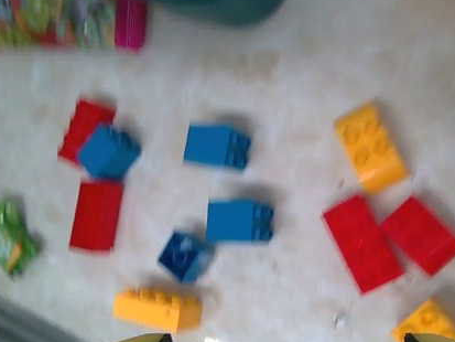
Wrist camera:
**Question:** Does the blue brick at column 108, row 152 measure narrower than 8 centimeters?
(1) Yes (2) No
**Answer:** (1)

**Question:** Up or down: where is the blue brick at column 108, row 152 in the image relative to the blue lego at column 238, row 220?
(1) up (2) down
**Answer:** (1)

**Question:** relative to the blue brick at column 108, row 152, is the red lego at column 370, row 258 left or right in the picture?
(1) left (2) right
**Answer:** (2)

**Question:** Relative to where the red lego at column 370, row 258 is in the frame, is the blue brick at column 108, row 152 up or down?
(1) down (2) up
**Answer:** (2)

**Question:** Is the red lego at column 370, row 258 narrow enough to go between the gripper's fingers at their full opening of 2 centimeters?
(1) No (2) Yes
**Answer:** (1)

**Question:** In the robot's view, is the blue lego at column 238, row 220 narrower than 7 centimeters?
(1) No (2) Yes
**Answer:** (2)

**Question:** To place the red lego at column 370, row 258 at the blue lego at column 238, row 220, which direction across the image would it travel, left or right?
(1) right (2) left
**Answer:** (2)

